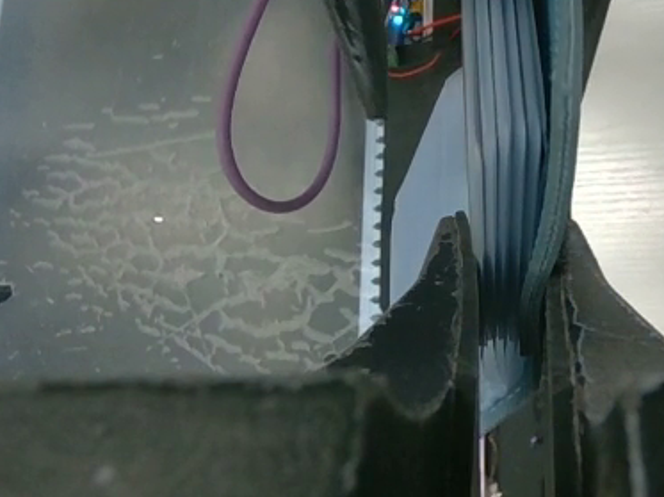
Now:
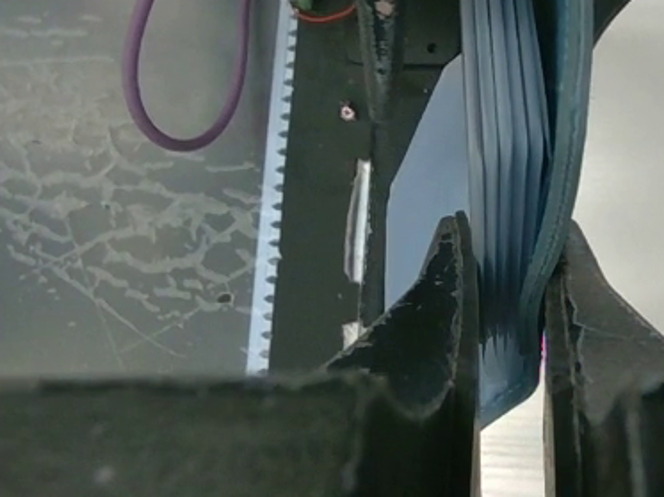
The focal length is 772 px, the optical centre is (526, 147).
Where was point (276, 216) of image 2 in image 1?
[376, 272]
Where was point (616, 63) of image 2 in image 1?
out of view
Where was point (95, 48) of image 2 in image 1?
[205, 127]
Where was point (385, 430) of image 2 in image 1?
on the gripper
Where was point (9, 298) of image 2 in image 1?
[138, 369]
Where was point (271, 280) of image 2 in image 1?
hidden
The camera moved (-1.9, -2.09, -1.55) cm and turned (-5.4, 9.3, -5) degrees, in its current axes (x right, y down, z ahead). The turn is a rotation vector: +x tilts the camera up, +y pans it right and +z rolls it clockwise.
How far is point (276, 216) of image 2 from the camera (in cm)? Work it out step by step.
Match in image 1: (376, 272)
Lens distortion: small
Without the rotation = (376, 272) rotated by (5.4, -9.3, 5) degrees = (235, 183)
Disparity in x = 235 - 276 = -41 px
Pixels from centre = 235 - 526 = -291 px
Depth = (focal length * move right - pixels from centre * move ahead) / disparity = (772 * (-1.9) - (-291) * (-1.55)) / (-41) = (-1466.8 - 451.05) / (-41) = -1917.85 / (-41) = 46.8 cm
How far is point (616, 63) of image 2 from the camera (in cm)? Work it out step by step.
Match in image 1: out of view, so can't triangulate
Estimated depth: about 45.3 cm
